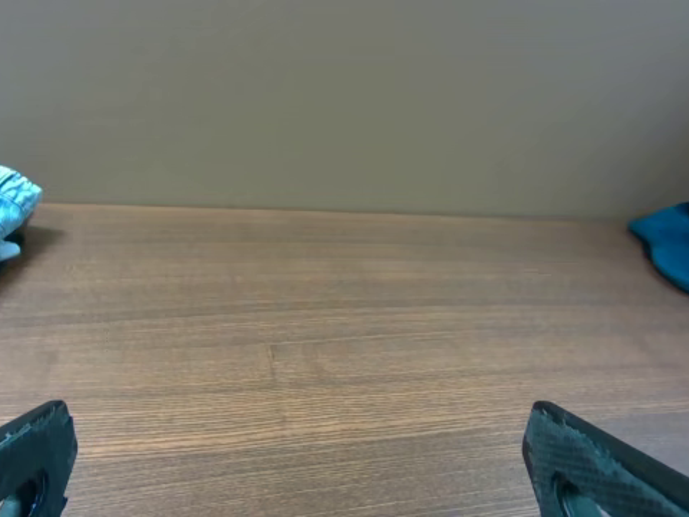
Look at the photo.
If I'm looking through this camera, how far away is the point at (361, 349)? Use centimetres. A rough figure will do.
Around 40cm.
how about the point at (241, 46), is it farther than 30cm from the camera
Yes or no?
yes
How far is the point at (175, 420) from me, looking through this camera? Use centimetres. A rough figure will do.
About 30cm.
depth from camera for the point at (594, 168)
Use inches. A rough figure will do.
I'd estimate 29in.
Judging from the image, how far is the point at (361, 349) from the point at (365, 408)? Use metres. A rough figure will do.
Looks like 0.07m.
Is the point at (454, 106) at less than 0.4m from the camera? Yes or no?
no
